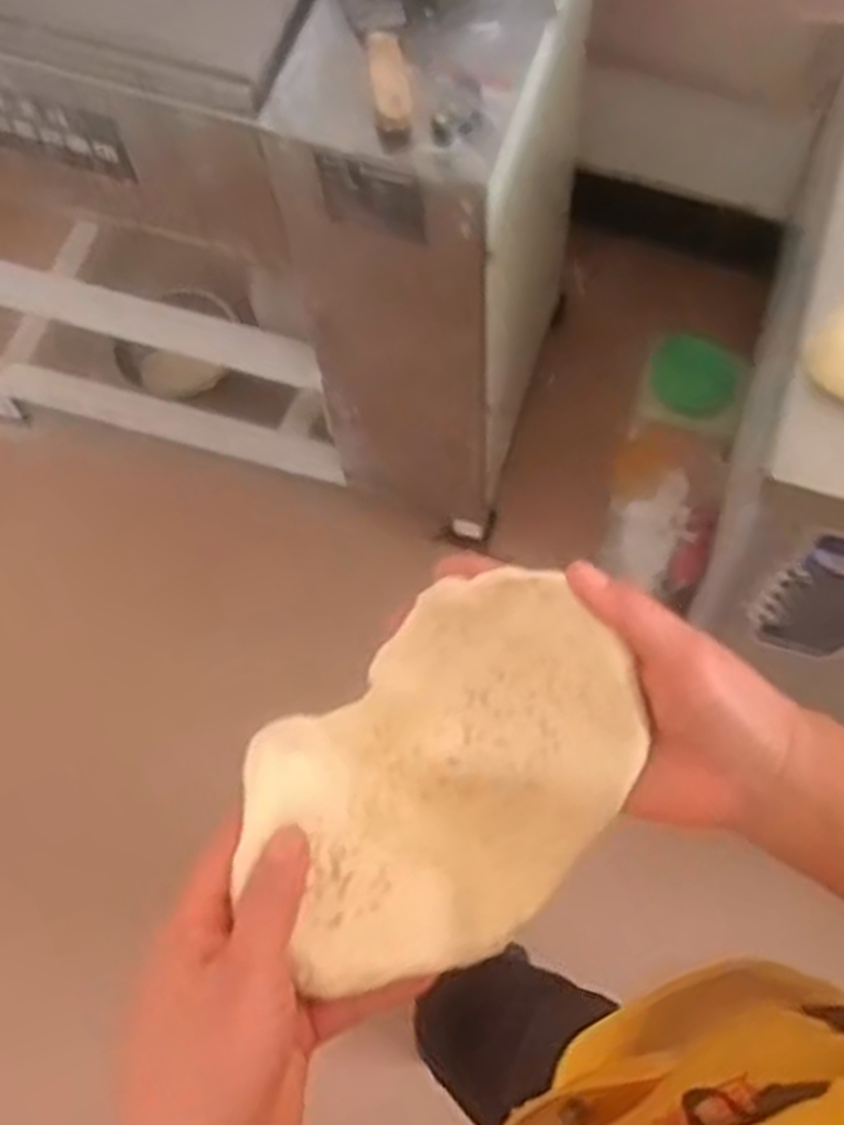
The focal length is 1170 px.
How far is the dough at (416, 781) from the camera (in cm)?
50.4
